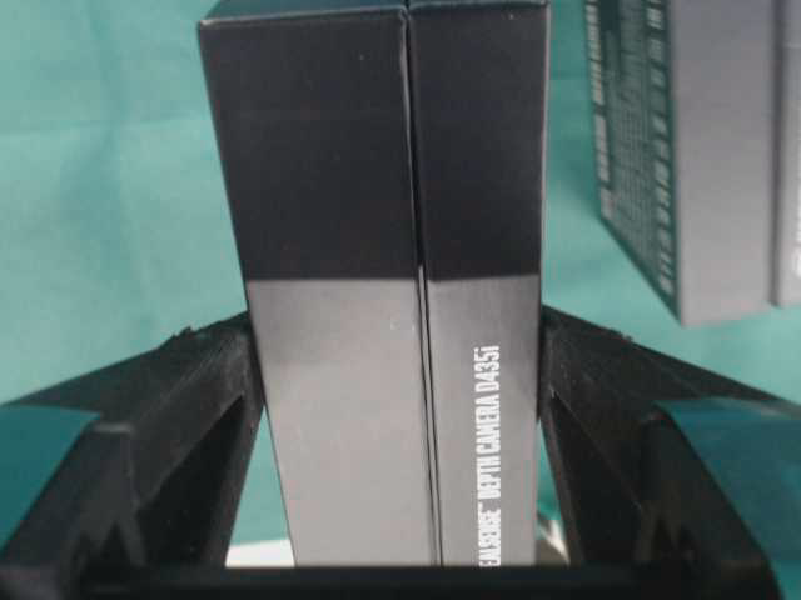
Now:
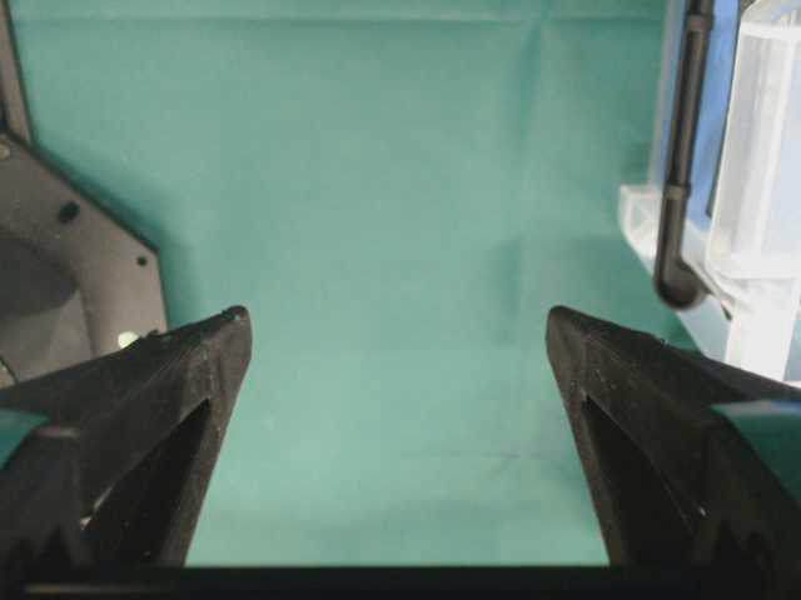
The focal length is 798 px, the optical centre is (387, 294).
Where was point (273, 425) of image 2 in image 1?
out of view
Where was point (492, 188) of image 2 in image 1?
out of view
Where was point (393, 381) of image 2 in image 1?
out of view
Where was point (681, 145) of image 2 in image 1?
out of view
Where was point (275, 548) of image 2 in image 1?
out of view
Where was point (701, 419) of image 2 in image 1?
on the gripper
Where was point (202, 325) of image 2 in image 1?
on the gripper
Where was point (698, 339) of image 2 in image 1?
out of view
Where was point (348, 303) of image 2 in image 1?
out of view
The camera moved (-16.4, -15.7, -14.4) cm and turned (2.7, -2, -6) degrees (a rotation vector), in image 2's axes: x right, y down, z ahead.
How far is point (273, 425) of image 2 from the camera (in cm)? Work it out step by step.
Match in image 1: out of view, so can't triangulate
Estimated depth ~ 45.4 cm
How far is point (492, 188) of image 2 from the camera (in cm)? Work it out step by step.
Match in image 1: out of view, so can't triangulate
Estimated depth ~ 39.5 cm
